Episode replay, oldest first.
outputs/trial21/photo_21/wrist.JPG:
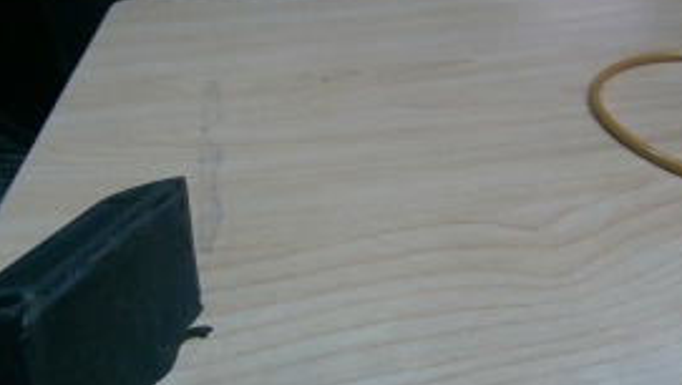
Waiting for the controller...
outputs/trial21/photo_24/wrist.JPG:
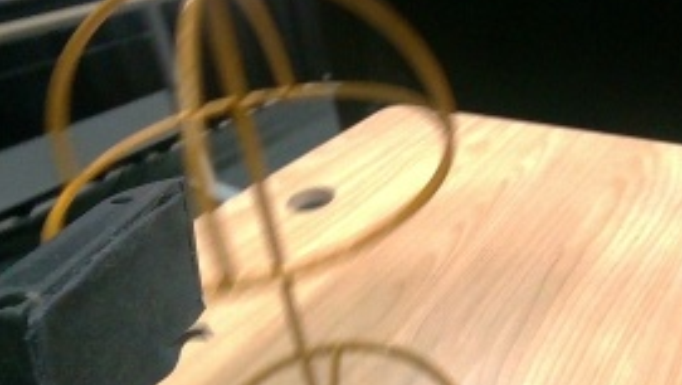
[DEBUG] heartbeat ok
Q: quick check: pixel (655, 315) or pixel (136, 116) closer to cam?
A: Looks like pixel (655, 315).
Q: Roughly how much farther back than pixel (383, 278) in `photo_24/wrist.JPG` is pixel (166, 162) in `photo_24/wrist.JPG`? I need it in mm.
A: It's 1817 mm farther away.
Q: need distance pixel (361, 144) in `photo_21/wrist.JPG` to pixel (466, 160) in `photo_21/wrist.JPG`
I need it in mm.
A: Around 50 mm, point to point.
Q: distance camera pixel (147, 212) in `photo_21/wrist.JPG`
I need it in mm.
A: 83 mm.
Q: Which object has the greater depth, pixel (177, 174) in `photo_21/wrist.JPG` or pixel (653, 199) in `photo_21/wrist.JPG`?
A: It would be pixel (177, 174) in `photo_21/wrist.JPG`.
